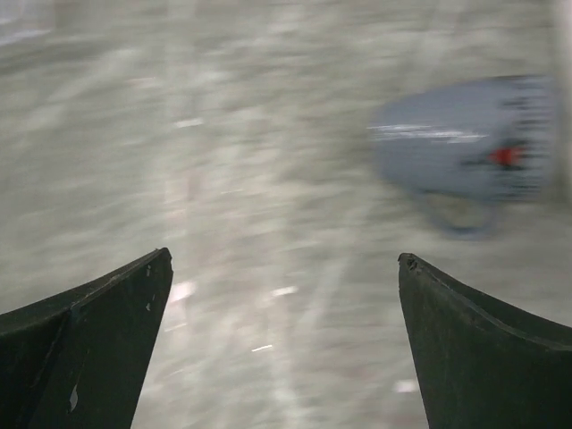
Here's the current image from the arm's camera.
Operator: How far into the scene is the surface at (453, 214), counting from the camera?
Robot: 25.7 centimeters
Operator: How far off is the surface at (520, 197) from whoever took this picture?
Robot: 20.6 centimeters
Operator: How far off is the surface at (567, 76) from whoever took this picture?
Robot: 24.2 centimeters
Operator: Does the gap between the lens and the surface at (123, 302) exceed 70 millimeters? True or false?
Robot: true
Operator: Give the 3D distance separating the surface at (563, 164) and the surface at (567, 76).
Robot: 5.7 centimeters
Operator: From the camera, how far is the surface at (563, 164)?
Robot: 24.3 centimeters
